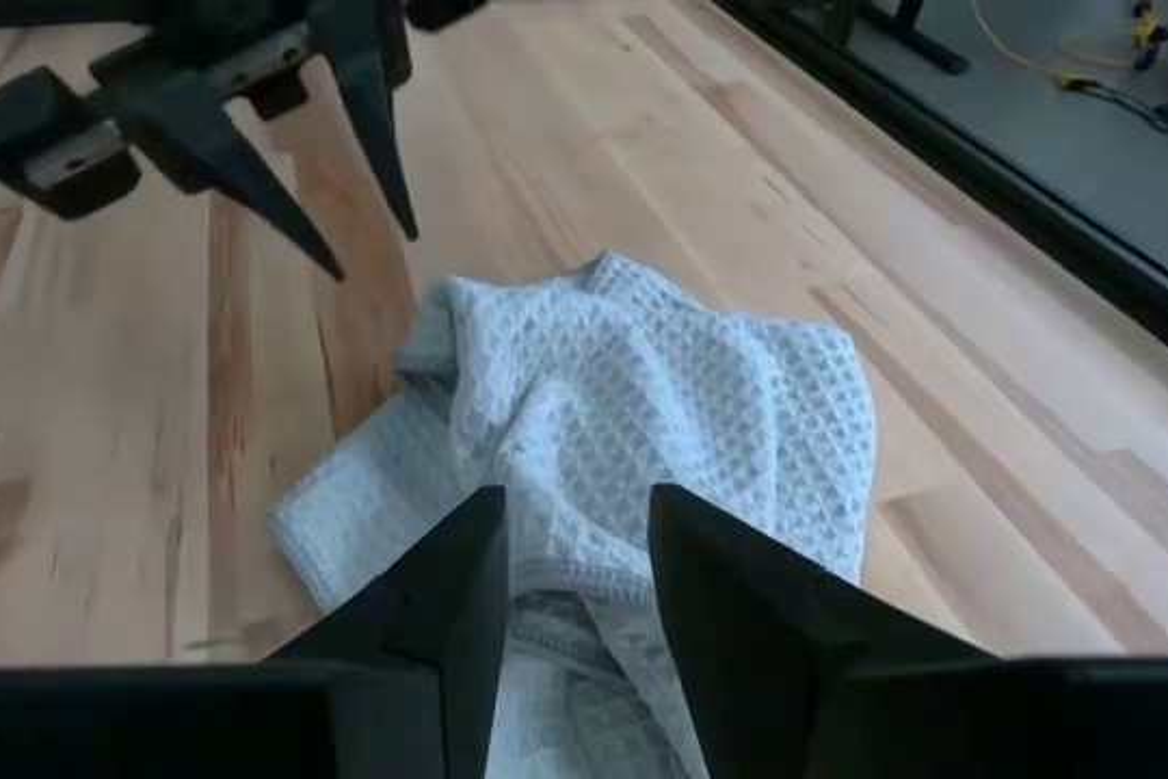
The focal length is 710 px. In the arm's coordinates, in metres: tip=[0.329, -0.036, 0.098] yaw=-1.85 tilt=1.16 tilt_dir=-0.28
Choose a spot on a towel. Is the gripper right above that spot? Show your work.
Towel: pixel (649, 412)
Spot straight below the gripper: (556, 759)
Gap right in the picture ≈ 0.029 m
Gap up in the picture ≈ 0.085 m
Picture right, in the arm's axes = (cos(yaw), sin(yaw)) = (cos(-1.85), sin(-1.85)) = (-0.276, -0.961)
Picture up, in the arm's axes = (-sin(yaw), cos(yaw)) = (0.961, -0.276)
Move = gap right × picture right + gap up × picture up = 0.029 × (-0.276, -0.961) + 0.085 × (0.961, -0.276) = (0.074, -0.051) m
Target = tip + move = (0.329, -0.036) + (0.074, -0.051) = (0.403, -0.087) m
Length of the move = √(0.074² + (-0.051)²) = 0.090 m
Lined up (within 0.02 m)? 0.090 ≥ 0.02, so no
